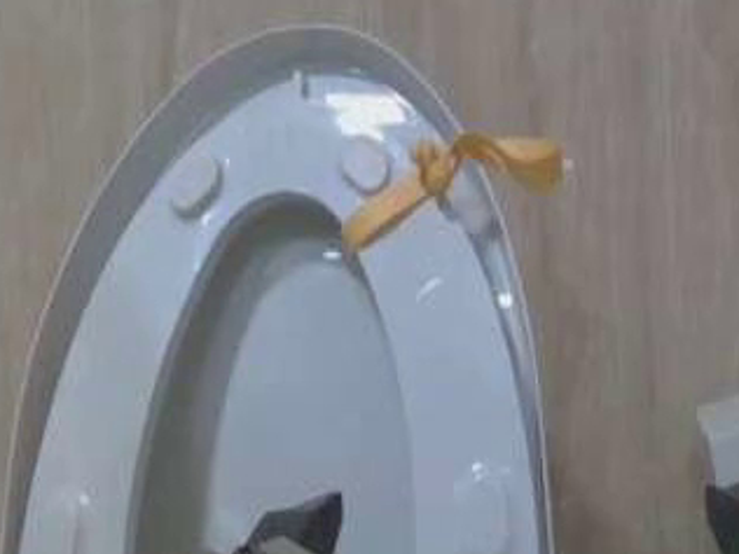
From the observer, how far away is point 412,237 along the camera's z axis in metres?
0.530

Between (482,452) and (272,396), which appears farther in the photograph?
(272,396)

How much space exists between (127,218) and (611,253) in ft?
1.535

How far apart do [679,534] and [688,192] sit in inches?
10.74

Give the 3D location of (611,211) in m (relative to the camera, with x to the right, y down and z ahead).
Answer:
(0.259, -0.054, 0.771)

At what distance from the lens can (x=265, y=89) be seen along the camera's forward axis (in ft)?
2.050

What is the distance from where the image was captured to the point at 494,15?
0.803 metres

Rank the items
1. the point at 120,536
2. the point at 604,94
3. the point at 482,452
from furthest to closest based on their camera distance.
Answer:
1. the point at 604,94
2. the point at 120,536
3. the point at 482,452

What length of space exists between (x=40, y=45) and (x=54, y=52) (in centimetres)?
1.8

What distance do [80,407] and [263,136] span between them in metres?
0.198

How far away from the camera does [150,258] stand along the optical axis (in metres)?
0.594

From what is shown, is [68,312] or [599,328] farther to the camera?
[599,328]

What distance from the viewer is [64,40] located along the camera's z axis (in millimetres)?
917

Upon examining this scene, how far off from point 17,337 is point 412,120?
57.7cm

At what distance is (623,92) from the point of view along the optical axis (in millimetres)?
767

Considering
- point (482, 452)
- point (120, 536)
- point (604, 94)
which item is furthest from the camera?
point (604, 94)

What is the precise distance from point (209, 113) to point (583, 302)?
1.320ft

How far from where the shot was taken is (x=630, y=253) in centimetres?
76.5

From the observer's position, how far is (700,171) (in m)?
0.744

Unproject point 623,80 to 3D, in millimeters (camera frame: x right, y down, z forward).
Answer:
(271, -159, 767)

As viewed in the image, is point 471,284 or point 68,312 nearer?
point 471,284

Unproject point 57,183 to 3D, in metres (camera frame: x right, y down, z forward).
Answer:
(-0.348, -0.080, 0.918)

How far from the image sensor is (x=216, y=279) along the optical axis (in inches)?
23.25
